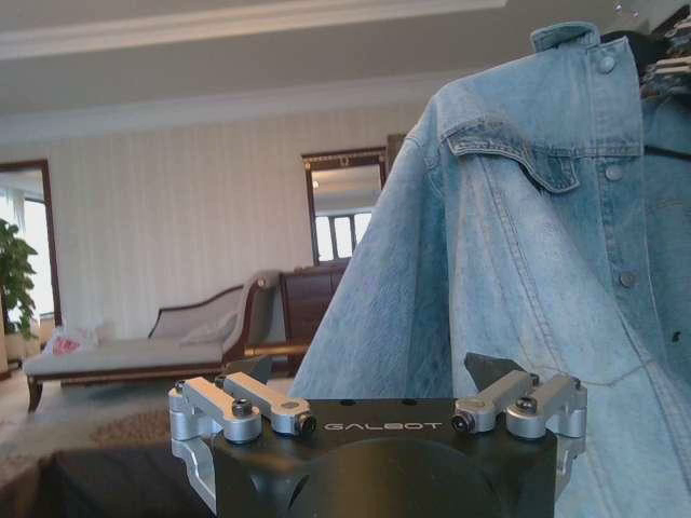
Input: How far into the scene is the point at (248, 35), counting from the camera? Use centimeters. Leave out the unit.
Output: 276.6
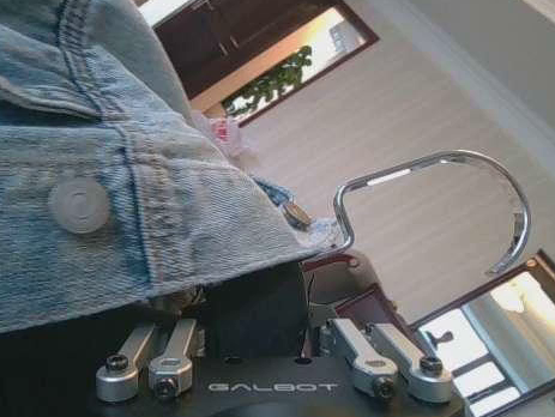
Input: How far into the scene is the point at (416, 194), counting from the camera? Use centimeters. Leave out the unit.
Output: 358.8
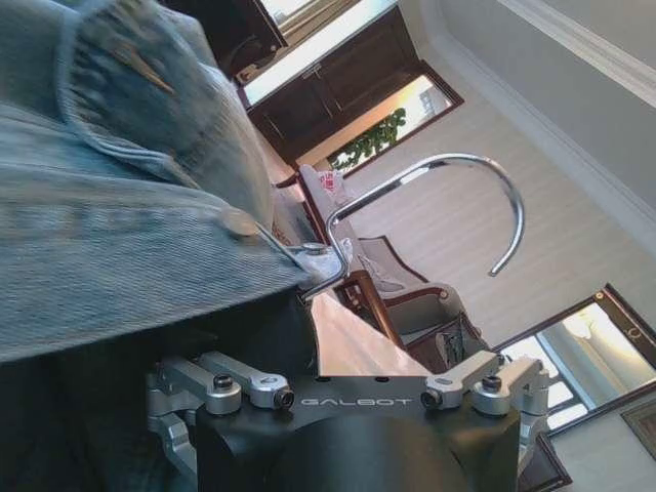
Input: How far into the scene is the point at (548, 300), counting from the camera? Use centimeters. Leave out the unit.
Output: 305.8
